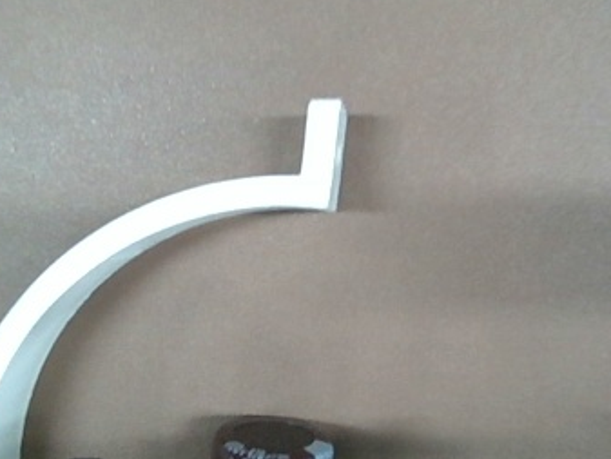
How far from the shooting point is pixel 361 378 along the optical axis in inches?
7.38

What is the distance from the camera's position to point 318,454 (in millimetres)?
168

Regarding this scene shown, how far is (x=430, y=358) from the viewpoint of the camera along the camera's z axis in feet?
0.61

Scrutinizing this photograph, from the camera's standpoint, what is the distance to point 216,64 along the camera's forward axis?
0.609 ft

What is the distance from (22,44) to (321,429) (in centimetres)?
12.9

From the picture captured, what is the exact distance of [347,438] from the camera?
7.43 inches

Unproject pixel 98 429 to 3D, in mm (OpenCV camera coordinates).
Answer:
(-56, 54, 195)

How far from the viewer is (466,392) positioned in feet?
0.61

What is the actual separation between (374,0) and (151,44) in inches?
2.33

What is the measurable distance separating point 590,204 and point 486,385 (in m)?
0.06

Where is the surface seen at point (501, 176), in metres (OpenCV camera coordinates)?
(0.051, -0.014, 0.180)

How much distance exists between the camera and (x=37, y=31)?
19.0 centimetres

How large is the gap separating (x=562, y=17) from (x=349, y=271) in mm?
86

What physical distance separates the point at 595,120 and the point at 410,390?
86mm

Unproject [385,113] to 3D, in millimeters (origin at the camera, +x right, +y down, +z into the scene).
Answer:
(21, -30, 182)

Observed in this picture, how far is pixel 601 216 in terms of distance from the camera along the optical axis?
17.9 cm

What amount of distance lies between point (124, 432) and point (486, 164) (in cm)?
12.1

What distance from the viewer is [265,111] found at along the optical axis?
0.18 meters
